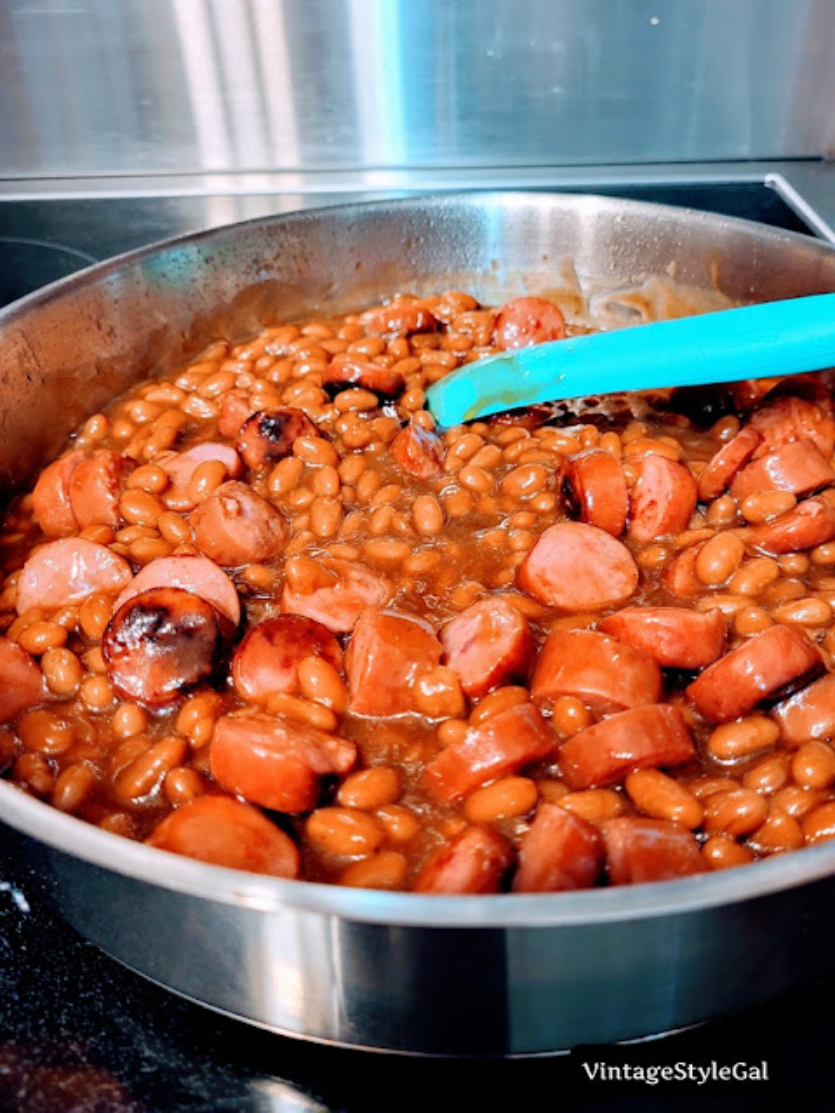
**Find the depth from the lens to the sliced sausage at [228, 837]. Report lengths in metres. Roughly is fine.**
0.27

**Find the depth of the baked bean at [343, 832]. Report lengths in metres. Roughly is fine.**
0.28

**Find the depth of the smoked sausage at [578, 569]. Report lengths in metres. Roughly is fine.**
0.34

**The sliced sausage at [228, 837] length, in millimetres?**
24

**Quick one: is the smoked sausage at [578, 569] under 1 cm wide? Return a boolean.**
False

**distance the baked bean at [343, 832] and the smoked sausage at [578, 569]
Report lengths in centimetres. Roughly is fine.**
9

